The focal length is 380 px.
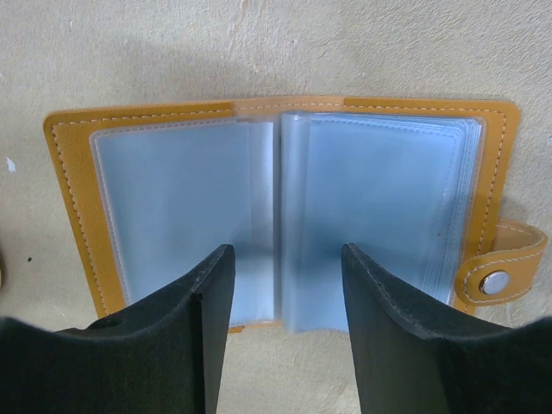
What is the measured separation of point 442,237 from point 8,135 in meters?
0.204

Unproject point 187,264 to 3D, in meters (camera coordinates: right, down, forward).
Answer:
(-0.036, 0.024, 0.155)

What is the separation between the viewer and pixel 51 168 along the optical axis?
0.186 metres

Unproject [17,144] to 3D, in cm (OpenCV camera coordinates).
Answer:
(-12.6, -3.0, 18.7)

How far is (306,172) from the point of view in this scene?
141 mm

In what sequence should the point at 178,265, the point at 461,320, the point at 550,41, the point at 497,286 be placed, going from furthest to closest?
1. the point at 178,265
2. the point at 497,286
3. the point at 550,41
4. the point at 461,320

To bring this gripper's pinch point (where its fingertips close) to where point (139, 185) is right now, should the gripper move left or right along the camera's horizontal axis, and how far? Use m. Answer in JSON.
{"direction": "left", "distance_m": 0.056}

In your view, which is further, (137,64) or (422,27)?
(137,64)

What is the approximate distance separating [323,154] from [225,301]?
0.205ft

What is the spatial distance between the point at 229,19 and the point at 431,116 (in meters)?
0.081

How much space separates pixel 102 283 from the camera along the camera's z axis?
0.160 metres

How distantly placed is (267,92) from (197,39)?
0.033 m

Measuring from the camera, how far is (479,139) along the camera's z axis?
126 mm

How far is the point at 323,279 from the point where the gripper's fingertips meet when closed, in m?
0.022

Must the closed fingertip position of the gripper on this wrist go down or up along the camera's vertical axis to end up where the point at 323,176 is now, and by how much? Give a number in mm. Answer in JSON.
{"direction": "up", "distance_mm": 29}

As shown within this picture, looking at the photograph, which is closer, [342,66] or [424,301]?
[424,301]

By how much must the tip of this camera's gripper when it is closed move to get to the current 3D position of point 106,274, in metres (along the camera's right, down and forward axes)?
(-0.075, 0.011, 0.009)

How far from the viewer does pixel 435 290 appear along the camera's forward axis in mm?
148

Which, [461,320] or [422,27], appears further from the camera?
[422,27]

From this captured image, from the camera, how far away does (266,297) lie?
16.5 cm

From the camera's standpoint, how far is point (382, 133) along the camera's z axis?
0.132m

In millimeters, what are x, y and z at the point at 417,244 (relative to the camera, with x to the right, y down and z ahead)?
(55, 15, 143)

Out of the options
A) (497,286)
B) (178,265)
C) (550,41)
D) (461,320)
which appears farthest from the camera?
(178,265)

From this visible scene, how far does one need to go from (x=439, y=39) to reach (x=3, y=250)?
9.61 inches

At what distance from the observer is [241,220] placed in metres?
0.150

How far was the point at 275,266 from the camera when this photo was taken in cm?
15.9
